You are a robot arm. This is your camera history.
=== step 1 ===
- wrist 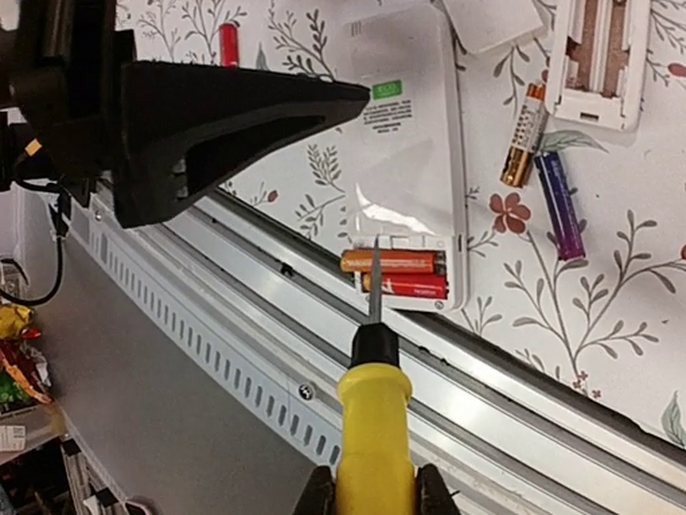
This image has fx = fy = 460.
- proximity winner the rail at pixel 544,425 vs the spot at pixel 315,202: the rail at pixel 544,425
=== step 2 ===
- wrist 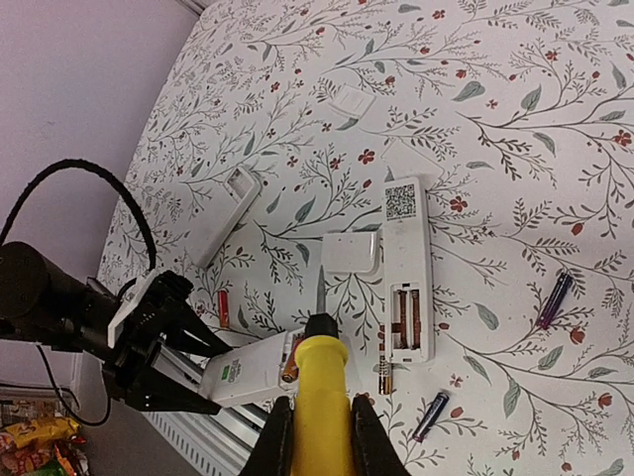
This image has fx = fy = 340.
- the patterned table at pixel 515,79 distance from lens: 25.5 centimeters
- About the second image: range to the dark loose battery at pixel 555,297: 19.8 centimeters
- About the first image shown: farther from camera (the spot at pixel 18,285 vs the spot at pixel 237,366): the spot at pixel 18,285
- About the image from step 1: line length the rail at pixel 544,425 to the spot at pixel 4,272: 77.1 centimeters
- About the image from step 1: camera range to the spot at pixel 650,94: 14.2 centimeters
